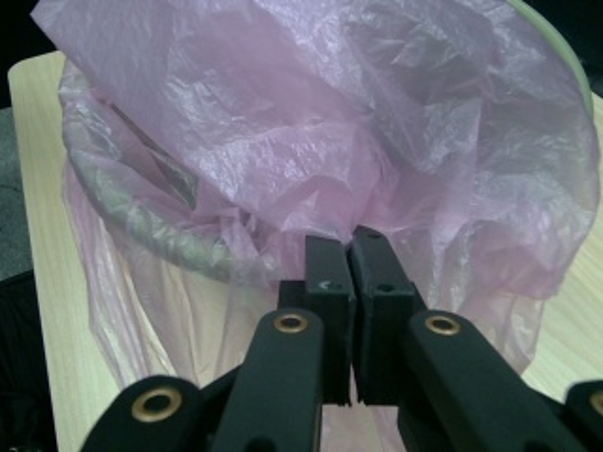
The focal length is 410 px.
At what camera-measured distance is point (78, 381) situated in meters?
0.298

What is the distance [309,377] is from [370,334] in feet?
0.077

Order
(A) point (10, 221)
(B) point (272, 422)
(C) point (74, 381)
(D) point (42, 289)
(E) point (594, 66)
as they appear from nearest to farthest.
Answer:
(B) point (272, 422) → (C) point (74, 381) → (D) point (42, 289) → (A) point (10, 221) → (E) point (594, 66)

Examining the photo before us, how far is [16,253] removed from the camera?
1.150 m

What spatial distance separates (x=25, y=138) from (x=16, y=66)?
144 millimetres

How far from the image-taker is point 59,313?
1.078 ft

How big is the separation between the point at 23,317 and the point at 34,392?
81mm

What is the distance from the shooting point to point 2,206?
124.5cm

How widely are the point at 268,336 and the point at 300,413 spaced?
1.8cm

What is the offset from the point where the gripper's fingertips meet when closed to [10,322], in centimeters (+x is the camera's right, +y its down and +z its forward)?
(-32.1, 9.8, 32.3)

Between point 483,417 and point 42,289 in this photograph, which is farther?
point 42,289

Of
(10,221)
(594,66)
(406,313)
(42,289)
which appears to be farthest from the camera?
(594,66)

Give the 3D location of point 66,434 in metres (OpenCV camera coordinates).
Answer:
(-0.161, 0.143, 0.279)

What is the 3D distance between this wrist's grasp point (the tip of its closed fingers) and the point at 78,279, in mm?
307

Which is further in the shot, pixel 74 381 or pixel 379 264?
pixel 74 381

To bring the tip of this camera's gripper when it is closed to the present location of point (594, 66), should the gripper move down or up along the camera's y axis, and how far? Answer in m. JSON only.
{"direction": "up", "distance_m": 0.604}

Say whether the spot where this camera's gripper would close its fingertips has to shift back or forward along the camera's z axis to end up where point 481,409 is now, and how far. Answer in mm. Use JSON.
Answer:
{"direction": "back", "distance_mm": 62}

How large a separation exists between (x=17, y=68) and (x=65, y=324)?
1.251 feet

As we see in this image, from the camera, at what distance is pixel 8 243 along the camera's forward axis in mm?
1169

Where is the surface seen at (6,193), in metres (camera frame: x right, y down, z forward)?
(-0.926, -0.103, 1.276)

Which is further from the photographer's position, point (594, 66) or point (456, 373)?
point (594, 66)

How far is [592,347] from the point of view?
0.302m

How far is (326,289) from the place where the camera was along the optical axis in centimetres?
7.9

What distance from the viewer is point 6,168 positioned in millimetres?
1334

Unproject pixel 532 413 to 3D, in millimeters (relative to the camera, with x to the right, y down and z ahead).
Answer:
(28, 23, 50)

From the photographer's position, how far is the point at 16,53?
1.116 metres

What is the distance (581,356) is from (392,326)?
0.989 feet
